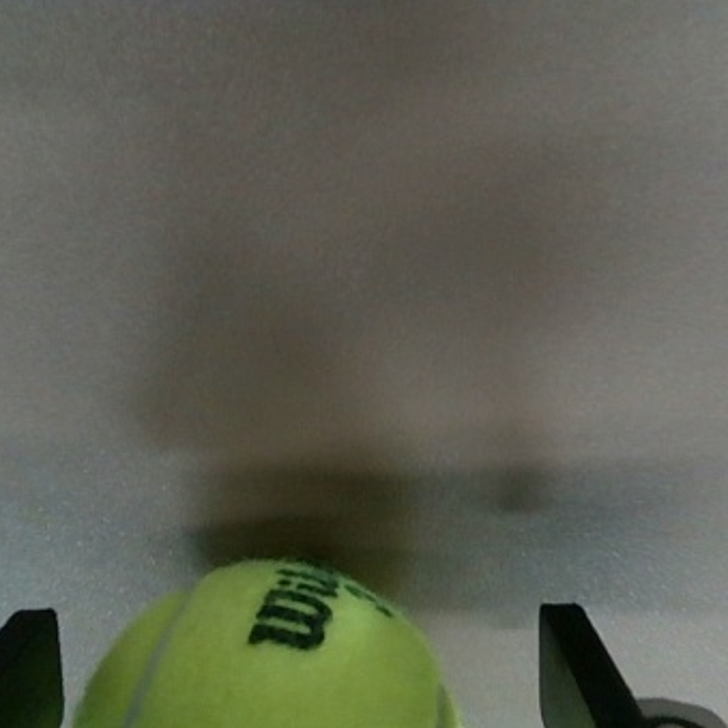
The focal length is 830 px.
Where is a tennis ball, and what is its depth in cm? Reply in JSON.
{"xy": [271, 703], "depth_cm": 12.1}
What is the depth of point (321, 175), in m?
0.124
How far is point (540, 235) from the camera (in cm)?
12.6
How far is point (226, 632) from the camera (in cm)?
12.8
